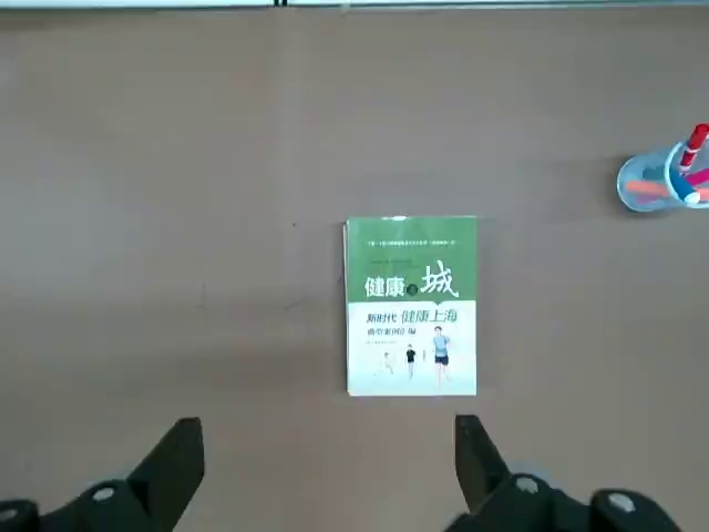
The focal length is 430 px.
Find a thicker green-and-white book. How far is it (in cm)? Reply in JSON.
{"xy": [410, 305], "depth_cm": 57.7}
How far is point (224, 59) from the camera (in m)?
0.598
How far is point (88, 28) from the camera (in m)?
0.593
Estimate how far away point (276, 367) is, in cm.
61.7
